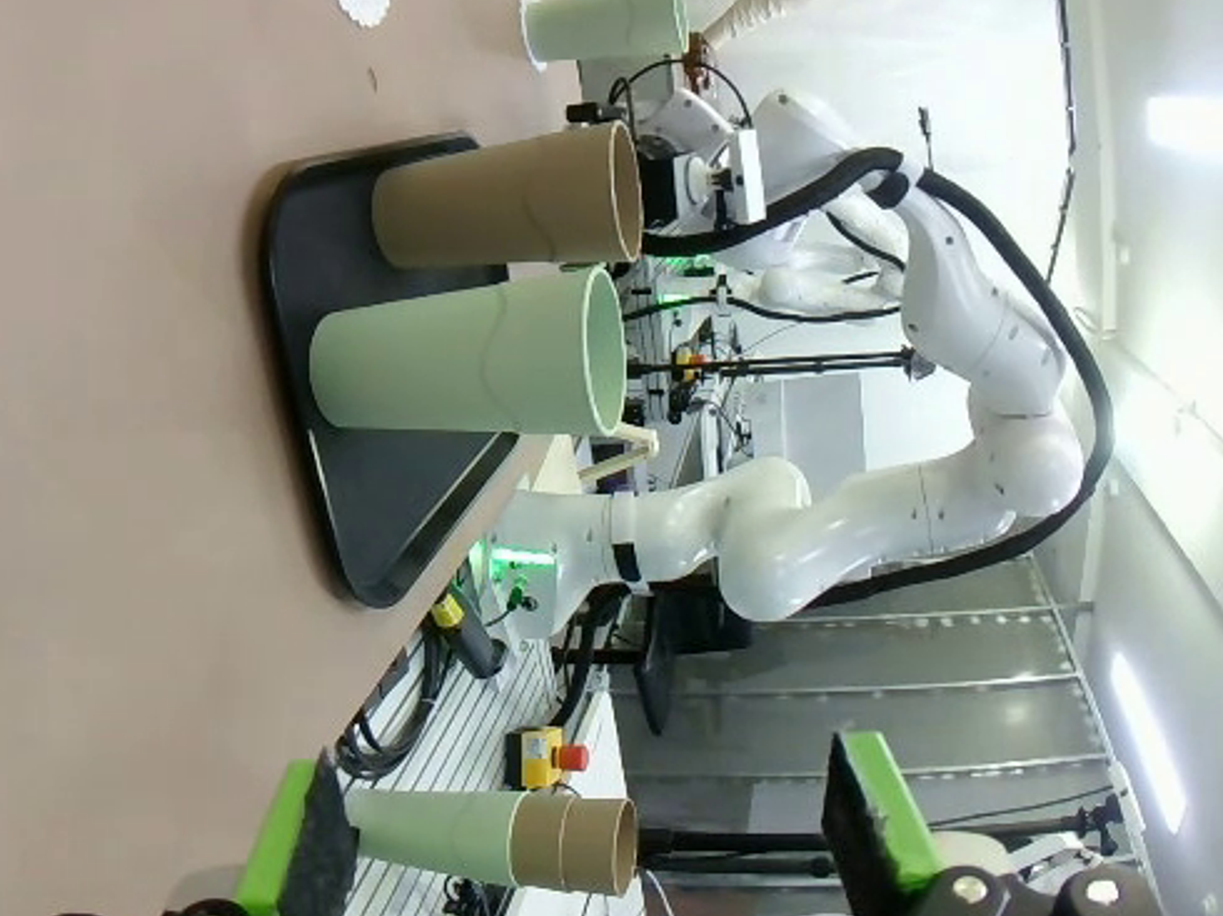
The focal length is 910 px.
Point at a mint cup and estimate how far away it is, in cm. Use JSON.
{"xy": [525, 358], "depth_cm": 41.7}
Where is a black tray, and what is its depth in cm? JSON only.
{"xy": [393, 490], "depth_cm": 59.8}
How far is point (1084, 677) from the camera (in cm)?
385.2
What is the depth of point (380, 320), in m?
0.45
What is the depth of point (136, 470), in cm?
34.0
